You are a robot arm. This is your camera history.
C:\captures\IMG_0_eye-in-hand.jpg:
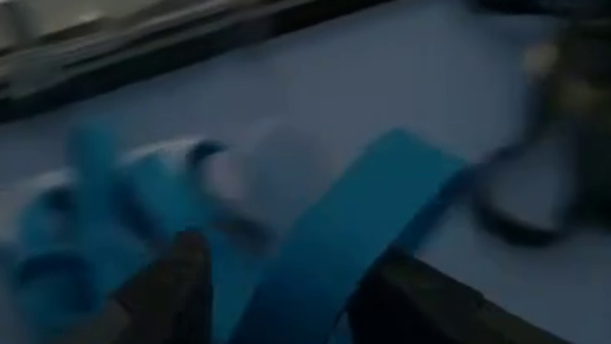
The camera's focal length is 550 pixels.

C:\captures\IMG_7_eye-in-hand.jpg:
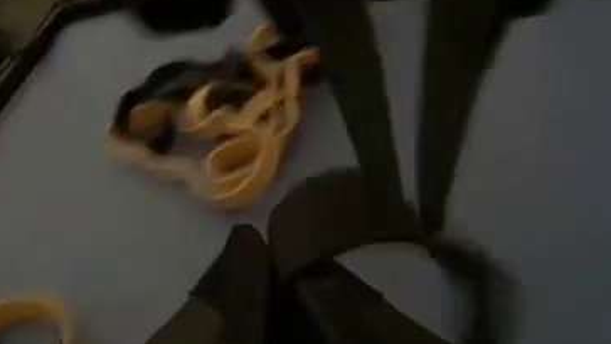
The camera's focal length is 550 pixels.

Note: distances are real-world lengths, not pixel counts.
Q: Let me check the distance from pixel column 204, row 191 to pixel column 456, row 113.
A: 0.204 m
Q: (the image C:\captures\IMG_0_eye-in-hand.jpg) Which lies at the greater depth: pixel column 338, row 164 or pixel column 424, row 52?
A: Pixel column 424, row 52
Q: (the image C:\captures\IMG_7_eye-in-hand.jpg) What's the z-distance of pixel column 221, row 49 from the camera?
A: 0.445 m
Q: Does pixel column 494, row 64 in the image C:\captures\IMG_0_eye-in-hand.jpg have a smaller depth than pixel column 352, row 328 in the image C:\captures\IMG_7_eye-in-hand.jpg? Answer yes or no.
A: No
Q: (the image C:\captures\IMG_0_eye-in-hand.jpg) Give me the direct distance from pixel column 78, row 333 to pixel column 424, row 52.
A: 0.280 m
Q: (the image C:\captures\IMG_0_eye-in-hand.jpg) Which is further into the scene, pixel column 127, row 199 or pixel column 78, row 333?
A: Pixel column 127, row 199
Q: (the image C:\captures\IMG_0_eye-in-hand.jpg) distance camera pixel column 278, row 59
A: 0.303 m
